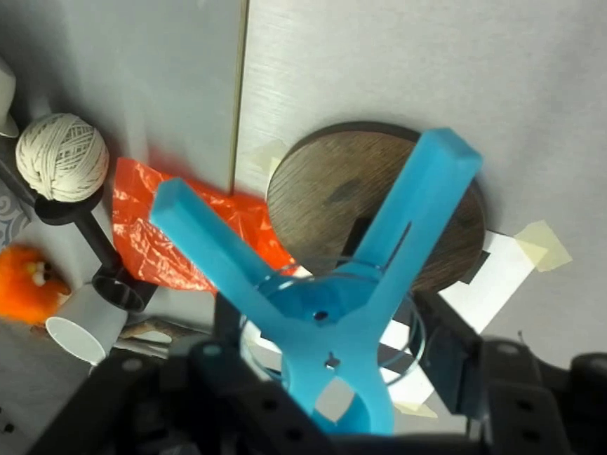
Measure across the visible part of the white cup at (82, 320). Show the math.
Physical span ≈ 8.0 cm
Endpoints: (63, 305), (113, 344)
Span in the image = √((113 - 63)² + (344 - 305)²) = 63 px
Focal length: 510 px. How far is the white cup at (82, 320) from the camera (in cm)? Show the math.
Distance = focal length × physical span / span in the image = 510 × 8.0 / 63 = 64.8 cm
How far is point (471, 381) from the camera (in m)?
0.126
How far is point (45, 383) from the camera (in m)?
3.722
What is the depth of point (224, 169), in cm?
43.6
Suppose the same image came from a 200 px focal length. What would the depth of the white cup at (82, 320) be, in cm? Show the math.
Distance = focal length × physical span / span in the image = 200 × 8.0 / 63 = 25.4 cm
